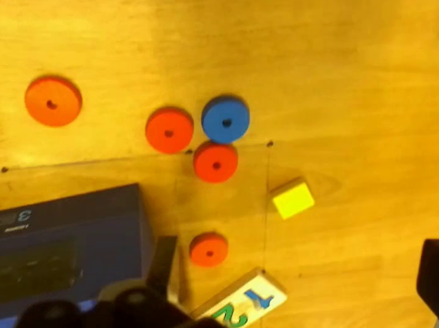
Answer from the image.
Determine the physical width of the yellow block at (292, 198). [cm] 3.5
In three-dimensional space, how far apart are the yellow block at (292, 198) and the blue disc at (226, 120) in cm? 9.9
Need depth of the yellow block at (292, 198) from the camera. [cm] 40.3
